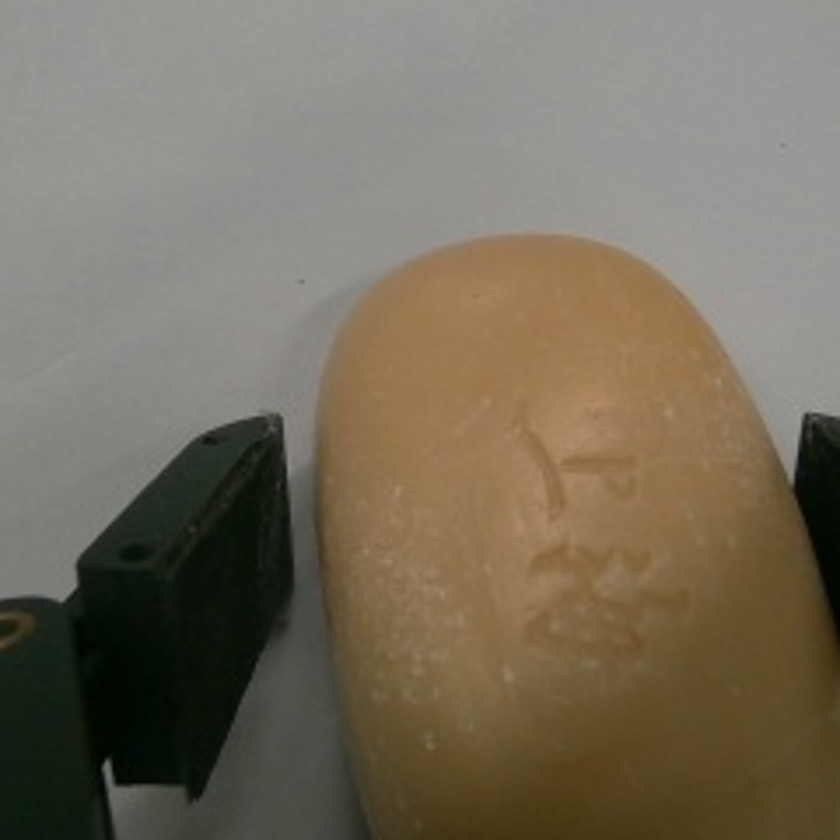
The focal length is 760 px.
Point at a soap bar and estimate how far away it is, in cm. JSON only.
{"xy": [586, 631], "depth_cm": 7.5}
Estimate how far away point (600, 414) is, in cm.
8.8
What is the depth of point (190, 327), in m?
0.12
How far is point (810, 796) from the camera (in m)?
0.07
